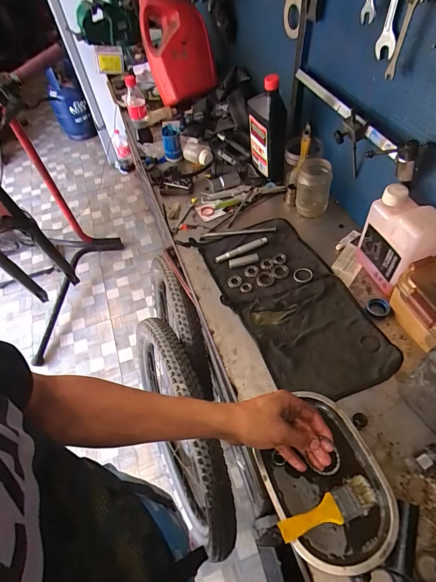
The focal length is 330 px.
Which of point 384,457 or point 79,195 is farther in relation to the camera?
point 79,195

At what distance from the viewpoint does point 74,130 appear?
2487 mm

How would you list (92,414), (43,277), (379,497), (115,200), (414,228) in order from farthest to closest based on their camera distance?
1. (115,200)
2. (43,277)
3. (414,228)
4. (379,497)
5. (92,414)

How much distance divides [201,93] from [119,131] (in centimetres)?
117.3

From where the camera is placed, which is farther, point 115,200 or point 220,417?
point 115,200

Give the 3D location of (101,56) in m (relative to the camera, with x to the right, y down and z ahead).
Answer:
(-0.443, -0.889, 1.254)

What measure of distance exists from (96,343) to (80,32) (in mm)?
1362

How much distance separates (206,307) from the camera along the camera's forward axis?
0.663 meters

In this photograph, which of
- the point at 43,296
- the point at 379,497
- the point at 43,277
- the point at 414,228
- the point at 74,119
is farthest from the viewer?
the point at 74,119

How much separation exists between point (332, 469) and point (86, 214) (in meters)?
2.067

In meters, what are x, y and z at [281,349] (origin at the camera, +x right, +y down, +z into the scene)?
(0.114, 0.106, 0.592)

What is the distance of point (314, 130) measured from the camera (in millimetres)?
763

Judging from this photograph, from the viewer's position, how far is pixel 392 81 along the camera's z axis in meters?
0.535

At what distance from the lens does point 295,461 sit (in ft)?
1.477

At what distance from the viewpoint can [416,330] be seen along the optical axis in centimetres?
56.5

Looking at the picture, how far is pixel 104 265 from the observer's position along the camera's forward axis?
183.1 centimetres

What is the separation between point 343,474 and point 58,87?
2761mm

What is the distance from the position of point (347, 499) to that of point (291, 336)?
25.9 cm

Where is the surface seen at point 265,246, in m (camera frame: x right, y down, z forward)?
(0.107, -0.099, 0.735)

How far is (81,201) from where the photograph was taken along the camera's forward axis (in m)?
2.185

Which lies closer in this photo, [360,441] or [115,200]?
[360,441]

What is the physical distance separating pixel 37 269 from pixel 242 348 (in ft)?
5.304

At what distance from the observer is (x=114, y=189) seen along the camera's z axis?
221.2 cm
